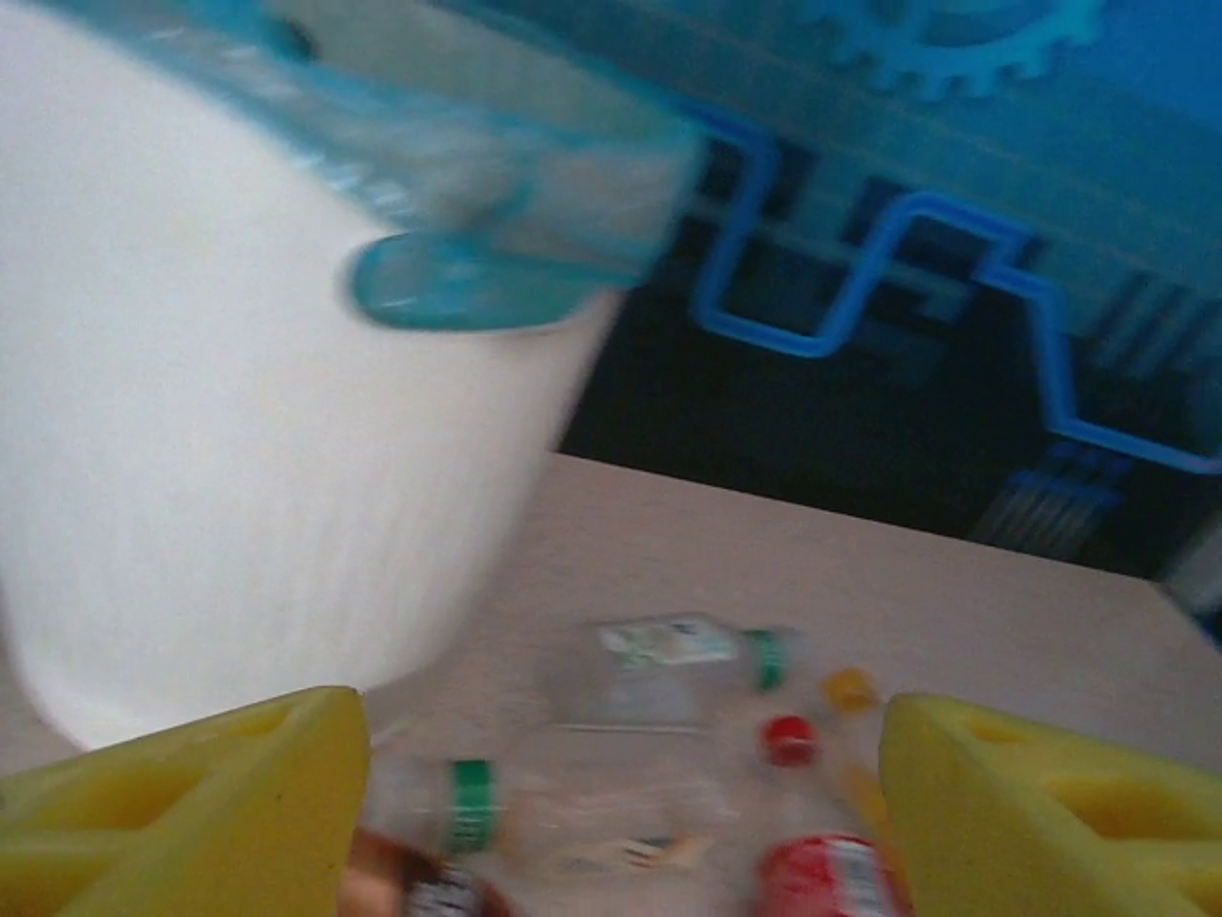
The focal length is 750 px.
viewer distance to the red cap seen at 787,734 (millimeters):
408
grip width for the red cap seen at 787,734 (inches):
1
